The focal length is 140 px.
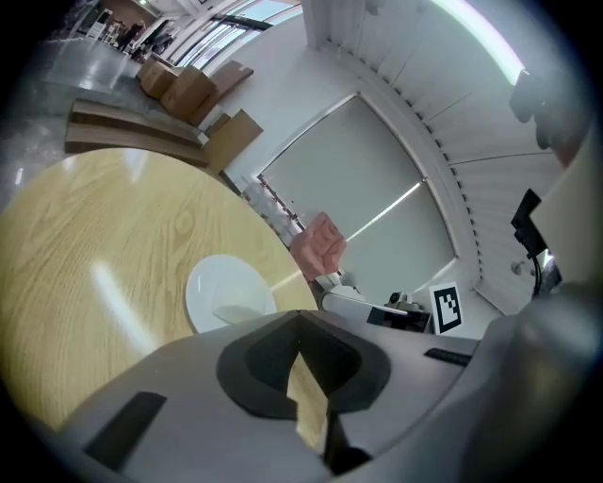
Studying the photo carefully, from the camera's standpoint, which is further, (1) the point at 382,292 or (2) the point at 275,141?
(1) the point at 382,292

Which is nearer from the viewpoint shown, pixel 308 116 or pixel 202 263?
pixel 202 263

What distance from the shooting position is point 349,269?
7.524 feet

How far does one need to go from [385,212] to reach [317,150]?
4.656 ft

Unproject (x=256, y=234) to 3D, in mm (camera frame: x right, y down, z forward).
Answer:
(-119, -17, 389)

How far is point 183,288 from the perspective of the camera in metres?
0.140

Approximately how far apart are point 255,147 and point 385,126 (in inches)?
79.75

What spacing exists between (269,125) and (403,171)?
7.033 feet

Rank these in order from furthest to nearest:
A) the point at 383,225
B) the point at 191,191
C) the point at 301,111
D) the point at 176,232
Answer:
the point at 383,225 → the point at 301,111 → the point at 191,191 → the point at 176,232

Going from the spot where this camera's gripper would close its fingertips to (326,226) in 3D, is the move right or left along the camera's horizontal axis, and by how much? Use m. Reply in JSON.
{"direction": "right", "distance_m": 0.388}

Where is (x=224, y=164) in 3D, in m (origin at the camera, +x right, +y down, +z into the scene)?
(-1.130, -1.155, 1.870)

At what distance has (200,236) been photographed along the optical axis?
0.704ft

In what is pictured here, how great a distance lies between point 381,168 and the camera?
1844 mm

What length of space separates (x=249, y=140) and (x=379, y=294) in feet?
11.113

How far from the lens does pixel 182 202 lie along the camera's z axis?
215 mm

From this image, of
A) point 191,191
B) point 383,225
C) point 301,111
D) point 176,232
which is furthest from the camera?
point 383,225

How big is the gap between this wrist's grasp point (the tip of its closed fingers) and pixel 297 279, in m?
0.316

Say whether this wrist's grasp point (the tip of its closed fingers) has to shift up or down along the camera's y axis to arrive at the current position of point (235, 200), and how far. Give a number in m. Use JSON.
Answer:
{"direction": "up", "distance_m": 0.173}

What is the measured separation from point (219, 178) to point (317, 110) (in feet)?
5.832

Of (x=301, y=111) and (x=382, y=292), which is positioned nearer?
(x=301, y=111)

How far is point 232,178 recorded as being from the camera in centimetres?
199.5

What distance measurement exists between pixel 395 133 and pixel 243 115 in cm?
233.0

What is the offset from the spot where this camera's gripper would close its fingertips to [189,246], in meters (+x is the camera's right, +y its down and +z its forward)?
(-0.174, -0.044, 0.075)

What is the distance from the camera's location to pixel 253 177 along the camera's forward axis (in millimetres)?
2014

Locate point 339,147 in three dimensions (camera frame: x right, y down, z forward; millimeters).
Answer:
(599, -1375, 1844)

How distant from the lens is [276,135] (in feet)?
5.785

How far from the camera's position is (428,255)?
2.059 metres
